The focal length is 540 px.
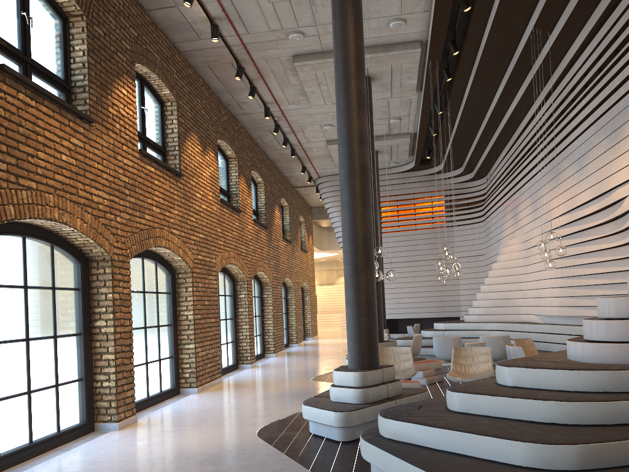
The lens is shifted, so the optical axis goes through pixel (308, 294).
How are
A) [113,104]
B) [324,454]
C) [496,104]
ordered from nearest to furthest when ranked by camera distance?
[324,454]
[113,104]
[496,104]

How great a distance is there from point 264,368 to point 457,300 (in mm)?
9467

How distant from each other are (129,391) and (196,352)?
2.58 metres

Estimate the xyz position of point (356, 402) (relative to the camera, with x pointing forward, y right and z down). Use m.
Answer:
(6.08, 0.54, 1.21)

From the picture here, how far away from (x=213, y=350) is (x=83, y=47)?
19.3ft

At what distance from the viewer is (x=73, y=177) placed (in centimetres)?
620

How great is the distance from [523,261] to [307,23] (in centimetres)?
688

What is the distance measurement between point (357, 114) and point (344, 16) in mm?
1172

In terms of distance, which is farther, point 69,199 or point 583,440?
point 69,199

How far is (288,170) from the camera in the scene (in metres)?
18.5

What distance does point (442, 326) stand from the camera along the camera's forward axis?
13.5 m

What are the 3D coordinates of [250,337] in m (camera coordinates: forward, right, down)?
(13.62, -1.44, 1.08)

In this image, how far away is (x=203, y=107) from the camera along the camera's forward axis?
428 inches

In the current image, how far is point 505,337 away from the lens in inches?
404

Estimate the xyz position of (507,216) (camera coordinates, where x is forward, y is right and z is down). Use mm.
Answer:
(13745, 5063, -1978)

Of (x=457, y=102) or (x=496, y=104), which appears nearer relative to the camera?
(x=496, y=104)

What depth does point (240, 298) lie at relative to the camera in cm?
1356

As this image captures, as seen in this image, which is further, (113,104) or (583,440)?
(113,104)

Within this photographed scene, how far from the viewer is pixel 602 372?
4.01 m

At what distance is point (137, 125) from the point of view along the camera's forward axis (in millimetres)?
8551

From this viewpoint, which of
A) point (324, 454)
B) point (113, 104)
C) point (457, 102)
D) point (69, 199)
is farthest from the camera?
point (457, 102)

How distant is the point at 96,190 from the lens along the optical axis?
21.9 feet

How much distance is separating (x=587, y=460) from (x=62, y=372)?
5.59 meters
